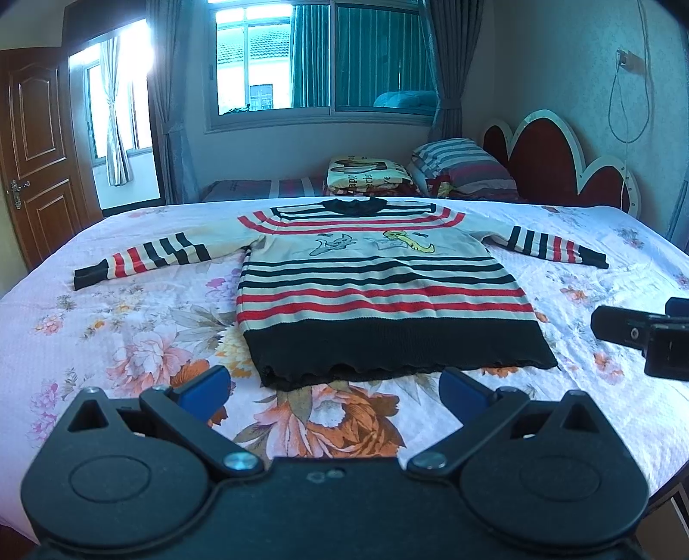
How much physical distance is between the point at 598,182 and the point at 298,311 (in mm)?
1549

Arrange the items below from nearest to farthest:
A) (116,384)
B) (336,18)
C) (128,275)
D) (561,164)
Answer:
(116,384) → (128,275) → (561,164) → (336,18)

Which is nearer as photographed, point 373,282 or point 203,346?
point 203,346

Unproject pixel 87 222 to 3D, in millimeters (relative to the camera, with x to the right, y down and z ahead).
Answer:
(-1909, -532, 1845)

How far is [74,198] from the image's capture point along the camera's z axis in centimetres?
166.2

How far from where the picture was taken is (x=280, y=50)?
1.869 m

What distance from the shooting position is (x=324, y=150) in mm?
1995

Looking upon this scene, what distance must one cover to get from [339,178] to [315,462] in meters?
1.622

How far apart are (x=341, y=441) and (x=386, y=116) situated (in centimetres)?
215.2

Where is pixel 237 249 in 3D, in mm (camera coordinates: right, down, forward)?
(-180, -77, 552)

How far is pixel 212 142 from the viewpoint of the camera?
6.058ft

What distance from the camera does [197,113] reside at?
5.647ft

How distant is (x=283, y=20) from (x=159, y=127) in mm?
1258

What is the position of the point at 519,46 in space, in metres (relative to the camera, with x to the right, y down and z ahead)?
(1.202, -1.608, 1.350)

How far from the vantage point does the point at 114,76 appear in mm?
2278

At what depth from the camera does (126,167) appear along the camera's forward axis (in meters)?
2.836

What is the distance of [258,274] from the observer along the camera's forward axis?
484mm

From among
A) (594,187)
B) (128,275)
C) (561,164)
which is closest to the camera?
(128,275)

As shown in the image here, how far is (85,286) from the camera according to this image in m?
0.438

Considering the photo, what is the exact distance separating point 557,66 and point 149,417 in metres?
2.117

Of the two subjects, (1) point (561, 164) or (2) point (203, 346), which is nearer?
(2) point (203, 346)

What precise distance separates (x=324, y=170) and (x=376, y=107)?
602mm
